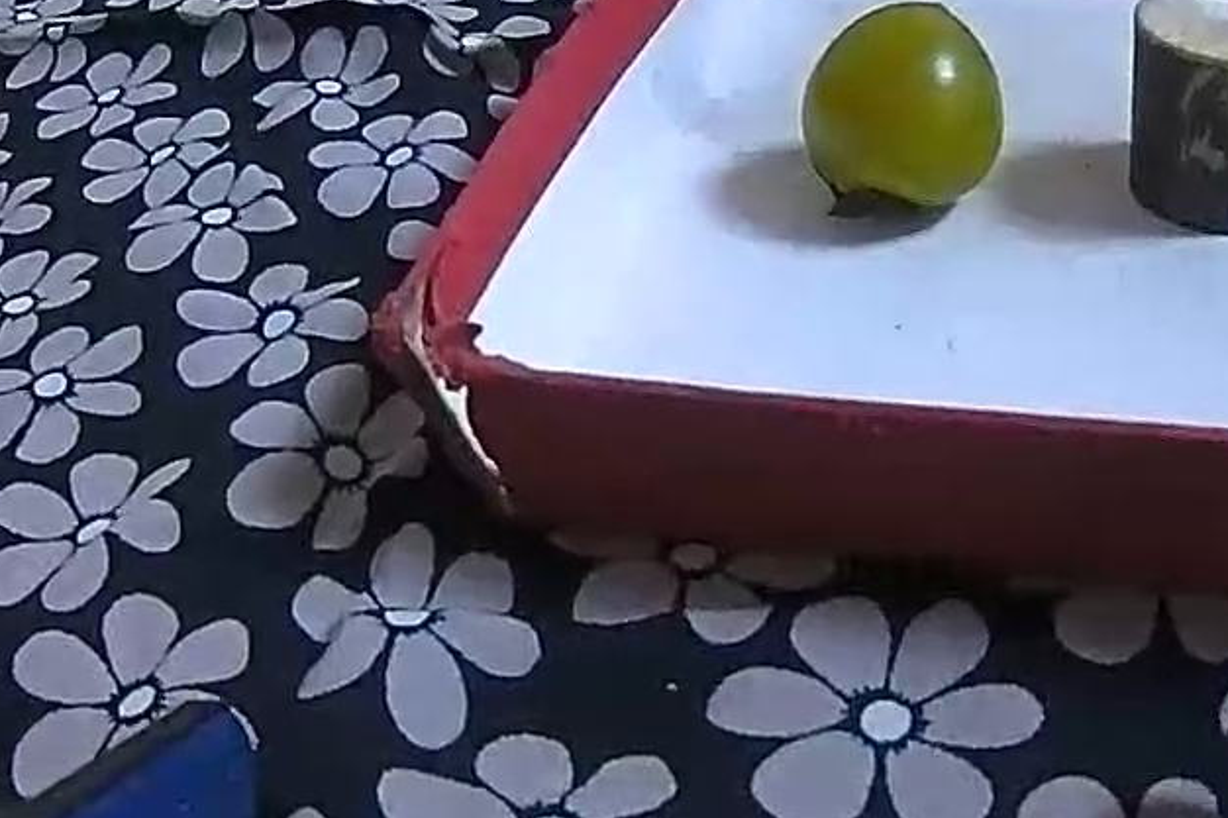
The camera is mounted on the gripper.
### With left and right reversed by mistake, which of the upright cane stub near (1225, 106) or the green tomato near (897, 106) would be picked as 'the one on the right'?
the green tomato

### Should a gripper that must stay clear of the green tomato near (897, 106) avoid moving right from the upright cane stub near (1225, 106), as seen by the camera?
no

